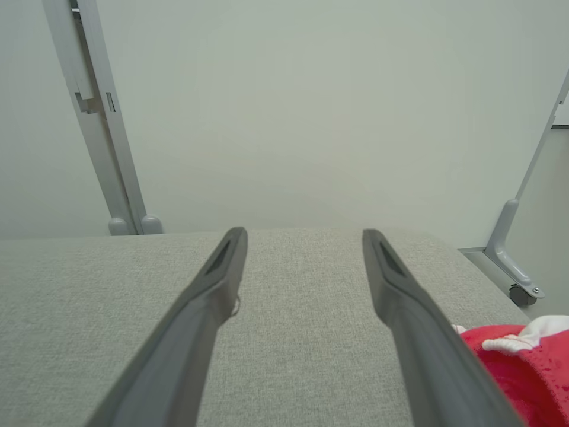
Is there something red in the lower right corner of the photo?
Yes, there is something red in the lower right corner.

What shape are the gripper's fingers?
They are long and narrow, with rounded tips.

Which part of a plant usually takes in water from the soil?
The roots

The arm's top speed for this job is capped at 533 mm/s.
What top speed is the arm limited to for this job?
The arm is limited to 533 mm/s.

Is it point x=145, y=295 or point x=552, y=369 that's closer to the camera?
point x=552, y=369

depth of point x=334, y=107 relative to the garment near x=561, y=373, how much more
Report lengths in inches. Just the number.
16.8

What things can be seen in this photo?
Two grey gripper fingers, a speckled grey surface, pale upright panels with metal frames, and a red and white cloth item are in view.

